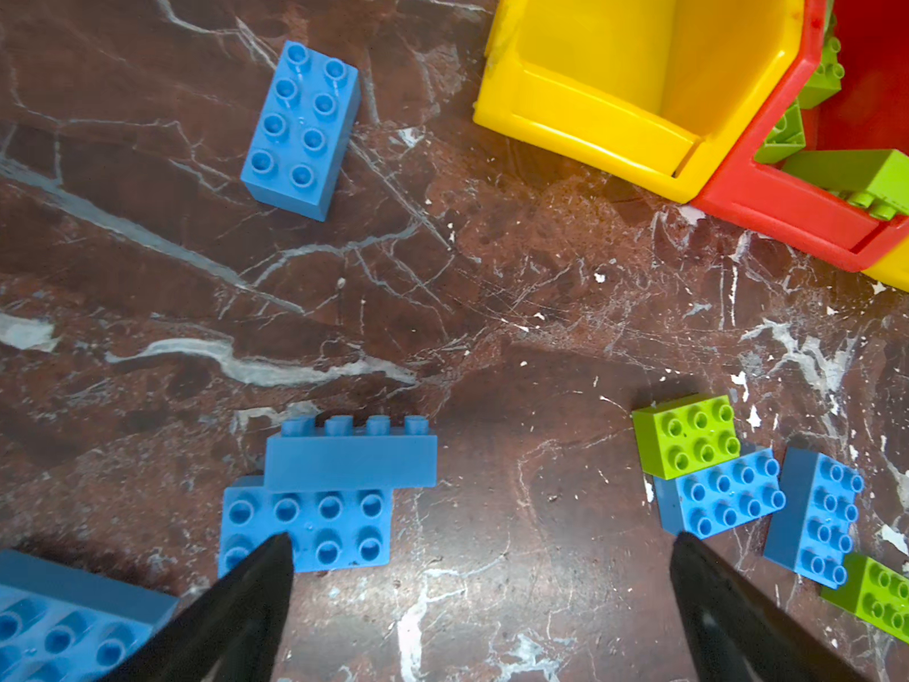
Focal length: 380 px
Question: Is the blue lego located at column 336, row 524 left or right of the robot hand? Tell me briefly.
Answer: Going by the photo, left.

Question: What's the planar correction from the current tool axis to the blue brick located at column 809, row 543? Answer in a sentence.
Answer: The in-plane displacement from the gripper axis to the blue brick located at column 809, row 543 amounts to 7.4 inches to the right and 4.1 inches down.

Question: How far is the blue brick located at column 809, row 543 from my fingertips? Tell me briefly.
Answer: 9.0 inches.

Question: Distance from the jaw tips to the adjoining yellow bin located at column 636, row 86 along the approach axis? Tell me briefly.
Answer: 8.1 inches from the fingertips.

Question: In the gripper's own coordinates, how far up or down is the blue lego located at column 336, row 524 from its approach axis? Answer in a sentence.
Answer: In the end effector's frame, the vertical correction needed to align with the blue lego located at column 336, row 524 is 1.8 inches down.

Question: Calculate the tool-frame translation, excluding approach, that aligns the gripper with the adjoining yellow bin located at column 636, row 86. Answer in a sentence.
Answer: To line the gripper up with the adjoining yellow bin located at column 636, row 86 in its own frame, it should move 3.8 inches to the right and 4.4 inches up.

